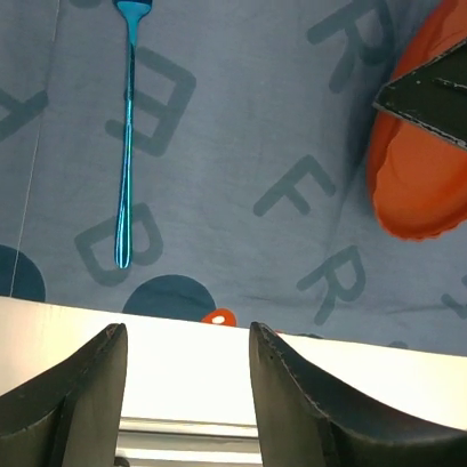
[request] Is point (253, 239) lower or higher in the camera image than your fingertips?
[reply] Higher
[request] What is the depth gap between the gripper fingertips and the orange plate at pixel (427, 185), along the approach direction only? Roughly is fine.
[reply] 19 centimetres
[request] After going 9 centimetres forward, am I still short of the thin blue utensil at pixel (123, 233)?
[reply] Yes
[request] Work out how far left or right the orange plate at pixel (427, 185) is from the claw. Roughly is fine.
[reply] Right: 19 centimetres
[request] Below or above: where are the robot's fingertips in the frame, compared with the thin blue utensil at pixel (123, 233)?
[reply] Below
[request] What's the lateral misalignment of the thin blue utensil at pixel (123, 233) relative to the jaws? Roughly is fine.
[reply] Left: 4 centimetres
